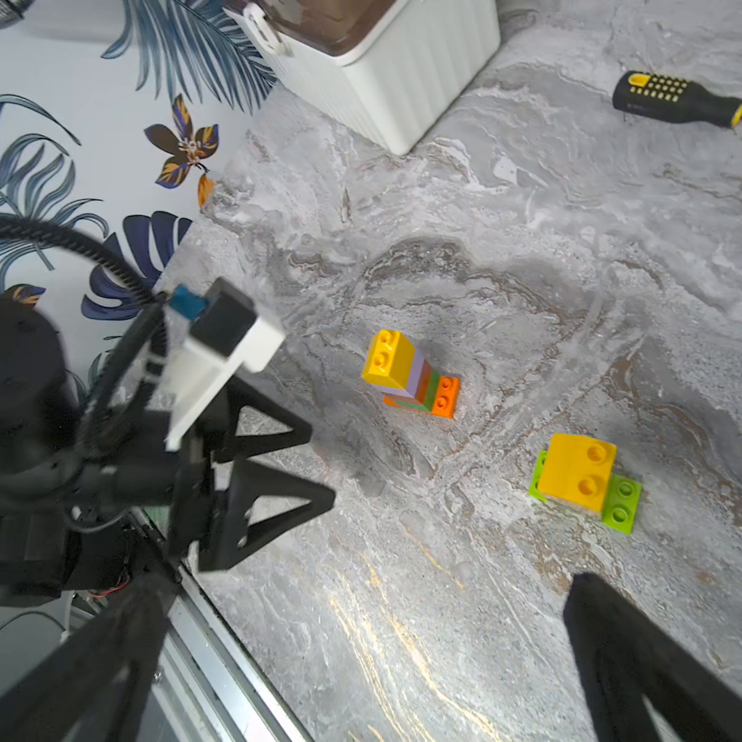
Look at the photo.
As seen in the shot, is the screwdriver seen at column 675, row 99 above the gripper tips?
yes
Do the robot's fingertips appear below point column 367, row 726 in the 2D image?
no
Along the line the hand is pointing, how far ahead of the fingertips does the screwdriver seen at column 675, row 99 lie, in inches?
12.8 inches
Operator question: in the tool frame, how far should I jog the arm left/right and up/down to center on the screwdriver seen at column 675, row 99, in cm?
right by 24.2 centimetres and up by 11.6 centimetres
